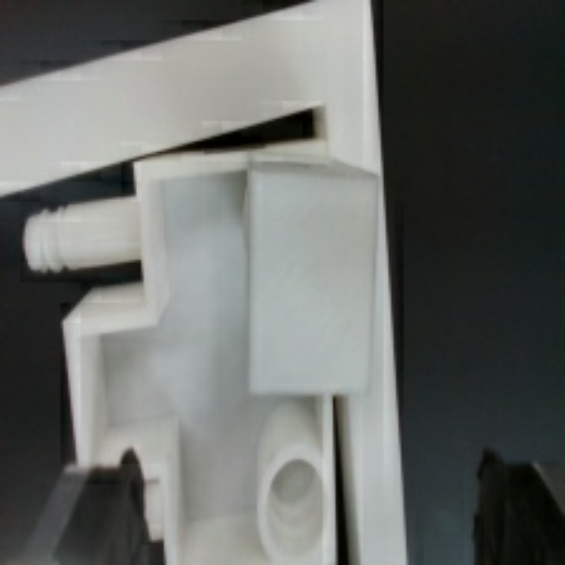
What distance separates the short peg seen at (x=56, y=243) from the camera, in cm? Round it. 16
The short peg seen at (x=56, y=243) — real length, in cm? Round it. 5
